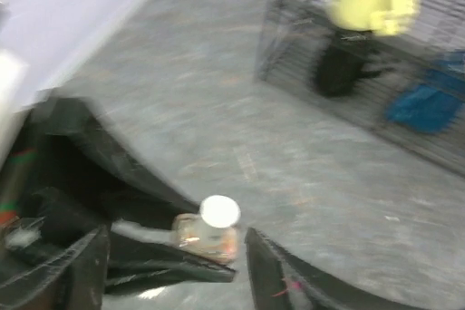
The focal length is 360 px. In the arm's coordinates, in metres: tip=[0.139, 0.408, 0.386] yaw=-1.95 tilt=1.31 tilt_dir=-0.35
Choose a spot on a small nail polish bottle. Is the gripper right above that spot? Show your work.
Small nail polish bottle: pixel (208, 234)
Going straight down, the gripper lands at: (184, 257)
Offset right in the image ≈ 0.013 m
Offset up in the image ≈ 0.008 m
Image right, in the arm's axes = (cos(yaw), sin(yaw)) = (cos(-1.95), sin(-1.95)) = (-0.370, -0.929)
Image up, in the arm's axes = (-sin(yaw), cos(yaw)) = (0.929, -0.370)
Move = offset right × image right + offset up × image up = 0.013 × (-0.370, -0.929) + 0.008 × (0.929, -0.370) = (0.003, -0.015) m
Goal = tip + move = (0.139, 0.408) + (0.003, -0.015) = (0.142, 0.393) m
Length of the move = √(0.003² + (-0.015)²) = 0.015 m
Lined up (within 0.02 m)? 0.015 < 0.02, so yes
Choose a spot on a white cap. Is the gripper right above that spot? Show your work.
White cap: pixel (217, 209)
Going straight down, the gripper lands at: (184, 257)
Offset right in the image ≈ 0.018 m
Offset up in the image ≈ 0.012 m
Image right, in the arm's axes = (cos(yaw), sin(yaw)) = (cos(-1.95), sin(-1.95)) = (-0.370, -0.929)
Image up, in the arm's axes = (-sin(yaw), cos(yaw)) = (0.929, -0.370)
Move = offset right × image right + offset up × image up = 0.018 × (-0.370, -0.929) + 0.012 × (0.929, -0.370) = (0.004, -0.021) m
Goal = tip + move = (0.139, 0.408) + (0.004, -0.021) = (0.143, 0.387) m
Length of the move = √(0.004² + (-0.021)²) = 0.021 m
Lined up (within 0.02 m)? 0.021 ≥ 0.02, so no
